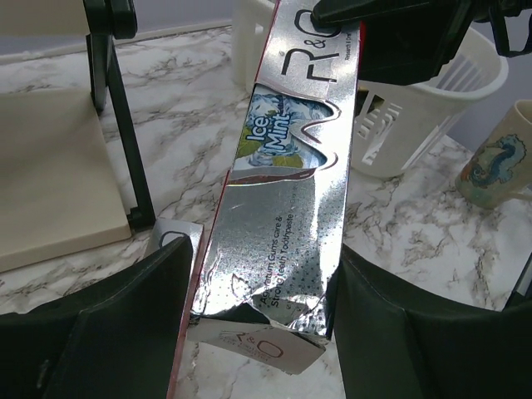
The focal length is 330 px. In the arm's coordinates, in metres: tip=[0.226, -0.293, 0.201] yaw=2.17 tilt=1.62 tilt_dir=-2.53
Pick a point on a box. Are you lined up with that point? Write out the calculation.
Box: at (263, 307)
Going straight down, the gripper lands at: (254, 244)
Gap right in the picture ~ 0.001 m
Gap up in the picture ~ -0.042 m
Picture right, in the arm's axes = (cos(yaw), sin(yaw)) = (cos(2.17), sin(2.17)) = (-0.564, 0.826)
Picture up, in the arm's axes = (-sin(yaw), cos(yaw)) = (-0.826, -0.564)
Move = gap right * picture right + gap up * picture up = 0.001 * (-0.564, 0.826) + (-0.042) * (-0.826, -0.564) = (0.034, 0.025) m
Target = tip + move = (0.226, -0.293) + (0.034, 0.025) = (0.260, -0.268) m
Length of the move = sqrt(0.034**2 + 0.025**2) = 0.042 m
Lined up (within 0.02 m)? 0.042 >= 0.02, so no
